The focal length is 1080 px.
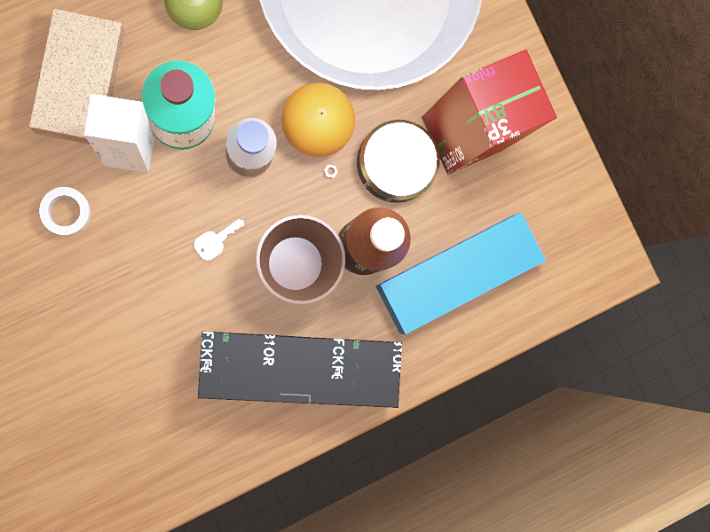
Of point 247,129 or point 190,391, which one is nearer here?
point 247,129

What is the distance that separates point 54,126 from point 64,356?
0.769 ft

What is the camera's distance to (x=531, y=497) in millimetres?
1263

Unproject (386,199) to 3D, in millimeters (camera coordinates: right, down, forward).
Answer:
(33, -71, 1137)

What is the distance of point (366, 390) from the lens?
1.08 m

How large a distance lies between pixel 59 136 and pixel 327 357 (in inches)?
13.97

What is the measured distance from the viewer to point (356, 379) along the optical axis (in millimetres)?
1077

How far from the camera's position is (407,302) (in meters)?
1.12

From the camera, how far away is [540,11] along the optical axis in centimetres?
166.6

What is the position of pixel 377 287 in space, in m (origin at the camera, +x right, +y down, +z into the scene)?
(0.024, 0.023, 1.143)

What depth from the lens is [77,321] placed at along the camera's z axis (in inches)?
43.68

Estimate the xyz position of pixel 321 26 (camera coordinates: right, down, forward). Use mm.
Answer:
(-36, -257, 1155)

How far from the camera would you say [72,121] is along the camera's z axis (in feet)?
3.54

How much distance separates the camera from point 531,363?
1.80 m

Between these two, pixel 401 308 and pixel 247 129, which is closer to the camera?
pixel 247 129

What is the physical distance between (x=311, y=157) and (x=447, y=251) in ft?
0.58

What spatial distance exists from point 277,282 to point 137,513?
278 mm

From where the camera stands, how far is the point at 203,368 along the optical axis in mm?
1058

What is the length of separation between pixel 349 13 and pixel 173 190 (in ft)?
0.88

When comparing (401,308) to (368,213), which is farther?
(401,308)

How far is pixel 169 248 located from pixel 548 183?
41.5 centimetres
